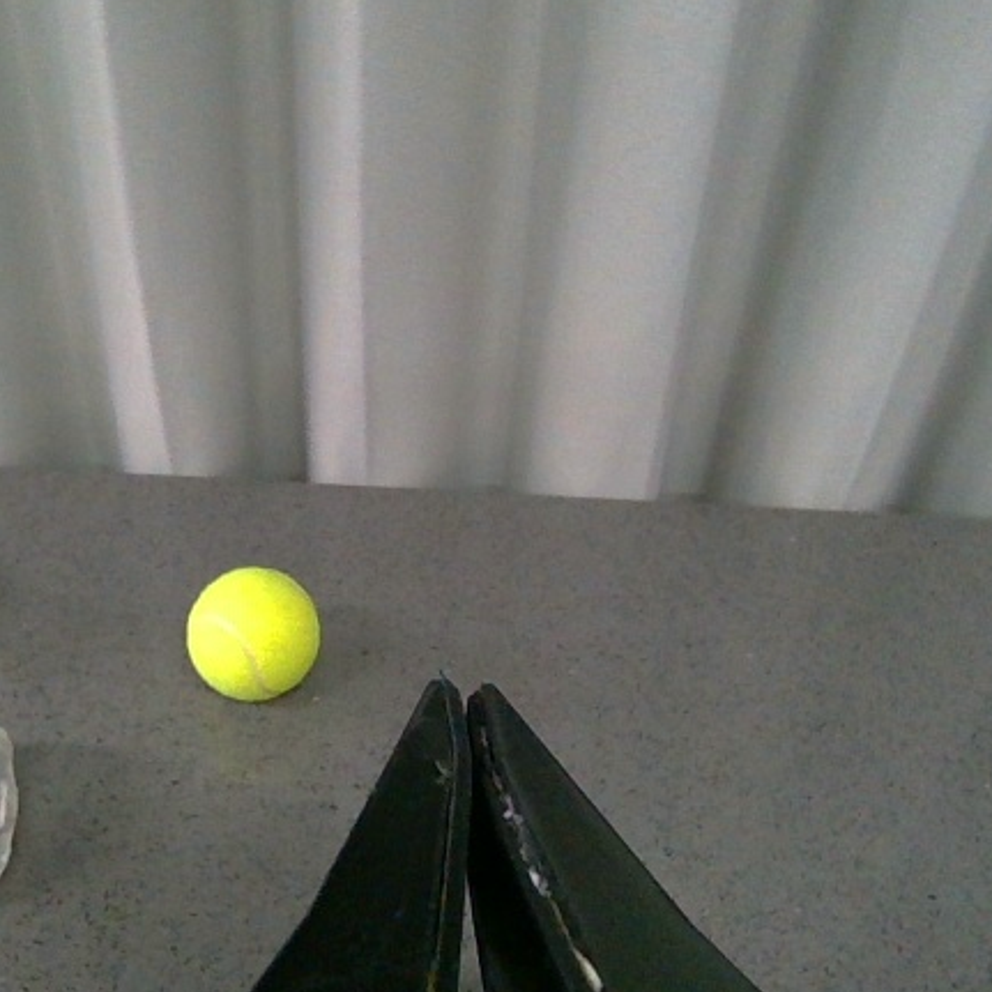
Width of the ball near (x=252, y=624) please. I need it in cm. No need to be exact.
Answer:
7
